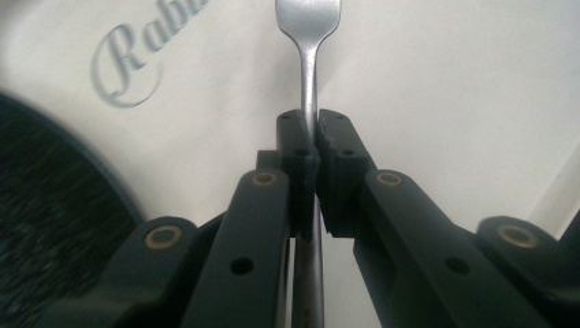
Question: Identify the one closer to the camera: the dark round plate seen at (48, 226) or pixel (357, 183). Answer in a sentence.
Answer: Pixel (357, 183) is closest.

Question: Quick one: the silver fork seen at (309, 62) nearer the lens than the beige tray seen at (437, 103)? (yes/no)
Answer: yes

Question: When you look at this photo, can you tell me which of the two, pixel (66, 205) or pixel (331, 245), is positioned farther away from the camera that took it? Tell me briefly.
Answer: Looks like pixel (331, 245).

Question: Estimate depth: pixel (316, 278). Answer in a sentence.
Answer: That's 0.094 metres.

